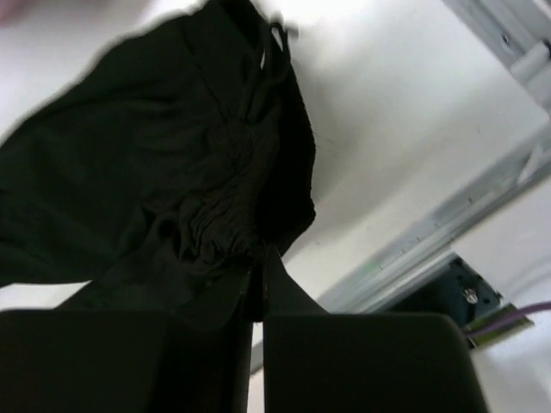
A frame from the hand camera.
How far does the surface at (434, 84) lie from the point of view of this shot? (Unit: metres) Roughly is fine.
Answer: 0.27
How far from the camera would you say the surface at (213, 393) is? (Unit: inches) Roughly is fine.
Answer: 2
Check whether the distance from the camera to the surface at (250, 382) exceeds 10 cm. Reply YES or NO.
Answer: NO
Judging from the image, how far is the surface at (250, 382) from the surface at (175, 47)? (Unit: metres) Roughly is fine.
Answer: 0.27
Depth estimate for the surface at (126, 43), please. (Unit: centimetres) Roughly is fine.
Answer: 27
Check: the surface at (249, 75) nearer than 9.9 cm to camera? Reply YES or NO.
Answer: NO
